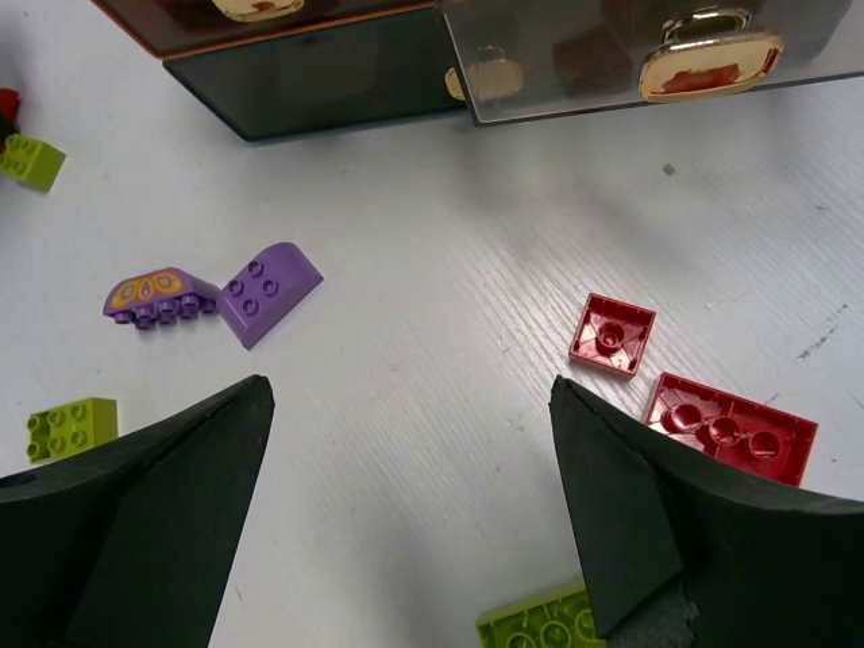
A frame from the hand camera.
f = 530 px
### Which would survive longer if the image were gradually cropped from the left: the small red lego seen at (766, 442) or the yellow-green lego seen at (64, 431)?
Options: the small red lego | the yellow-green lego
the small red lego

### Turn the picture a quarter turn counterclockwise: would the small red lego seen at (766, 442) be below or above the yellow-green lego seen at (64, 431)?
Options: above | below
above

